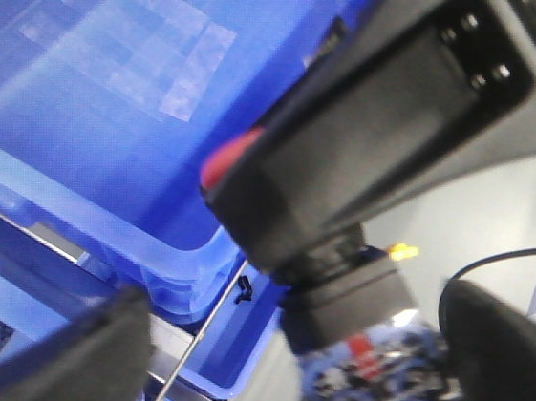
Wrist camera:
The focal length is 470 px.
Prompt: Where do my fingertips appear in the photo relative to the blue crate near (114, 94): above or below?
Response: In the photo, the fingertips are below the blue crate near (114, 94).

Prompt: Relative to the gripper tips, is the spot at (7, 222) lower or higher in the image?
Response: The spot at (7, 222) is higher in the image.

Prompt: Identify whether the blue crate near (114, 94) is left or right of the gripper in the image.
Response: Left, as far as I can tell.

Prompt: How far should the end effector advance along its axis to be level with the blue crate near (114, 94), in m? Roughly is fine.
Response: Roughly 0.36 m ahead of the tips.

